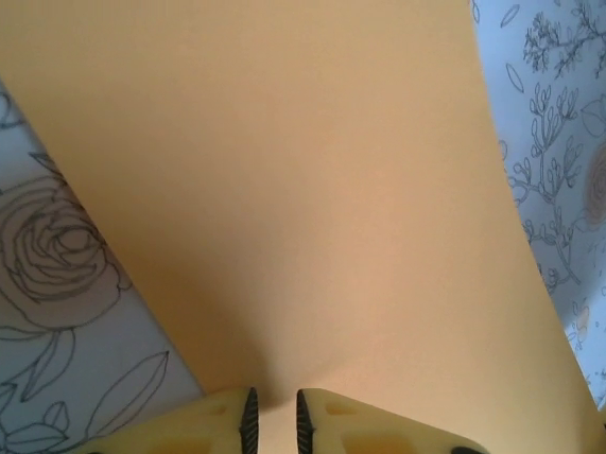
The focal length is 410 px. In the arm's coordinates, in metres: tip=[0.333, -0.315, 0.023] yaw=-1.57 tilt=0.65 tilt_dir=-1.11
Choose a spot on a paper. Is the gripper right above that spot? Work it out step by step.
Paper: pixel (283, 164)
Spot straight below the gripper: (264, 395)
Gap right in the image: about 0.005 m
Gap up in the image: about 0.054 m
Image right, in the arm's axes = (cos(yaw), sin(yaw)) = (cos(-1.57), sin(-1.57)) = (0.001, -1.000)
Image up, in the arm's axes = (-sin(yaw), cos(yaw)) = (1.000, 0.001)
Move = gap right * image right + gap up * image up = 0.005 * (0.001, -1.000) + 0.054 * (1.000, 0.001) = (0.054, -0.005) m
New position = tip + move = (0.333, -0.315) + (0.054, -0.005) = (0.387, -0.320) m
Distance to move = sqrt(0.054^2 + (-0.005)^2) = 0.054 m
Lined up (within 0.02 m)? 0.054 >= 0.02, so no
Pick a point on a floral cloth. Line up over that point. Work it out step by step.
Floral cloth: pixel (50, 355)
Spot straight below the gripper: (264, 395)
Gap right in the image: about -0.044 m
Gap up in the image: about 0.022 m
Image right, in the arm's axes = (cos(yaw), sin(yaw)) = (cos(-1.57), sin(-1.57)) = (0.001, -1.000)
Image up, in the arm's axes = (-sin(yaw), cos(yaw)) = (1.000, 0.001)
Move = gap right * image right + gap up * image up = -0.044 * (0.001, -1.000) + 0.022 * (1.000, 0.001) = (0.022, 0.044) m
New position = tip + move = (0.333, -0.315) + (0.022, 0.044) = (0.355, -0.271) m
Distance to move = sqrt(0.022^2 + 0.044^2) = 0.049 m
Already lined up (within 0.02 m)? 0.049 >= 0.02, so no
